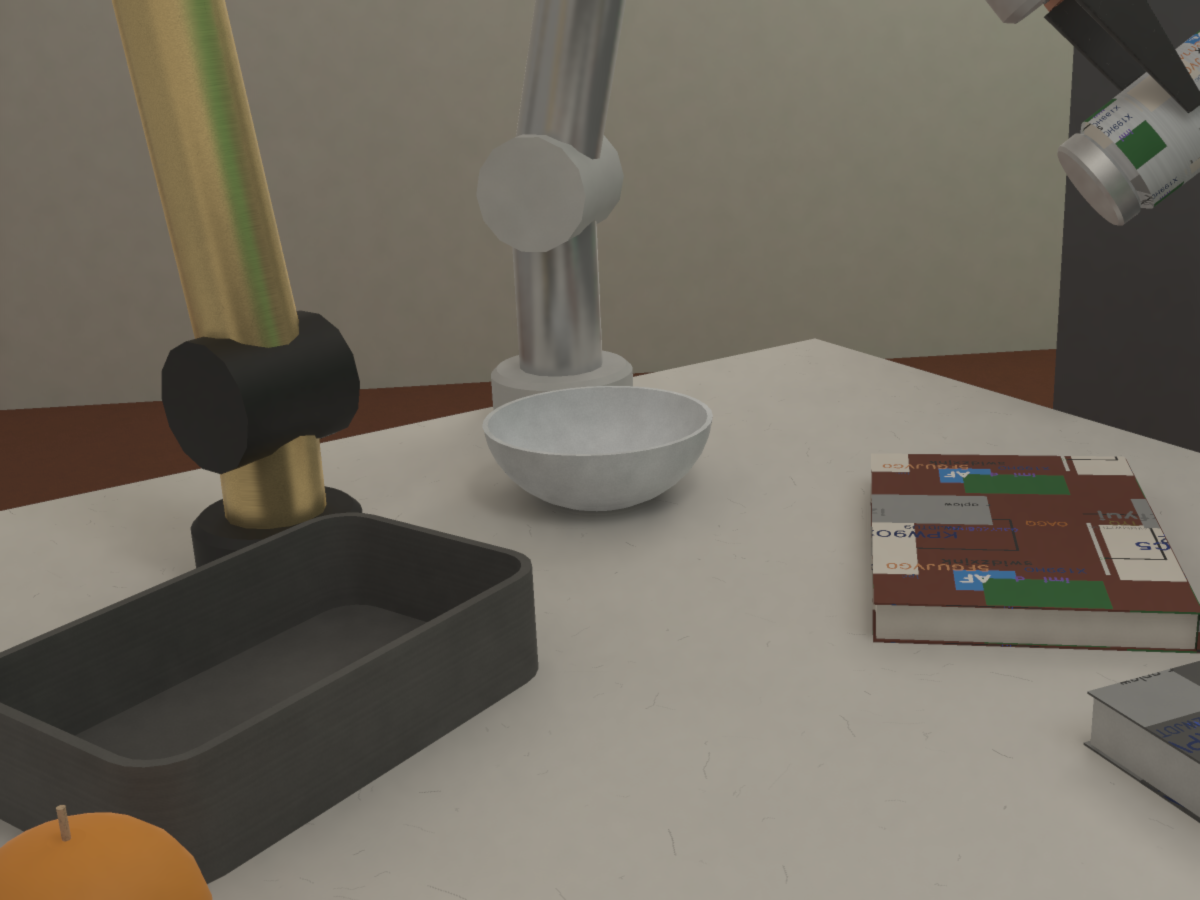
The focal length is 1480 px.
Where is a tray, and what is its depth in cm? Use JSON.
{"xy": [249, 661], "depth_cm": 65.9}
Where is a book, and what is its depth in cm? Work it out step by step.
Location: (1023, 555)
Edge pixels: (871, 551), (1174, 555)
Size in pixels = √((1174 - 871)² + (555 - 551)²) = 303 px
Physical size ≈ 13.8 cm
Distance from the camera = focal length · physical size / size in pixels = 1480 · 13.8 / 303 = 67.4 cm
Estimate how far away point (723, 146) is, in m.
3.561
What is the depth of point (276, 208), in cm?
354.4
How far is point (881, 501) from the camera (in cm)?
76.7
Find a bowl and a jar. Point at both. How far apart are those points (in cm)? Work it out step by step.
Bowl: pixel (598, 433), depth ≈ 89.5 cm
Jar: pixel (1136, 146), depth ≈ 79.6 cm
Offset in the image plane ≈ 32.8 cm
Depth offset = 89.5 - 79.6 = 9.9 cm
Distance = √(offset in the image plane² + depth offset²) = √(32.8² + 9.9²) = 34.3 cm
